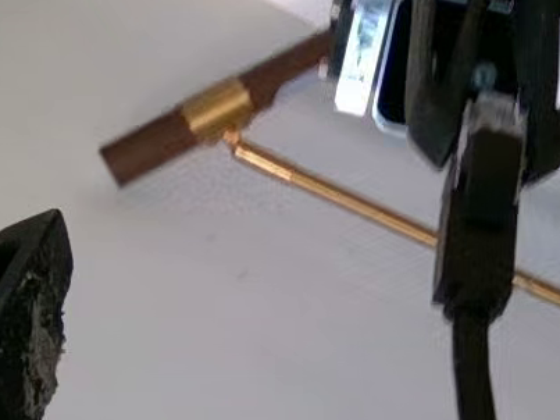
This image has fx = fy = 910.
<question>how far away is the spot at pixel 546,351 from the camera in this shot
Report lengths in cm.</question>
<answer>69.4 cm</answer>
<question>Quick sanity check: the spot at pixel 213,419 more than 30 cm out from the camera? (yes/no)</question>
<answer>Yes</answer>
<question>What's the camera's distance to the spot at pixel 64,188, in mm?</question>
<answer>645 mm</answer>
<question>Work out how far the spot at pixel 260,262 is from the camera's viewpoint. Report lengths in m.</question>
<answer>0.664 m</answer>
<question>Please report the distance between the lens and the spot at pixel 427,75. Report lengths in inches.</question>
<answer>6.7 in</answer>
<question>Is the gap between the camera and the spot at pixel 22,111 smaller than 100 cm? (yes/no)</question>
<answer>Yes</answer>
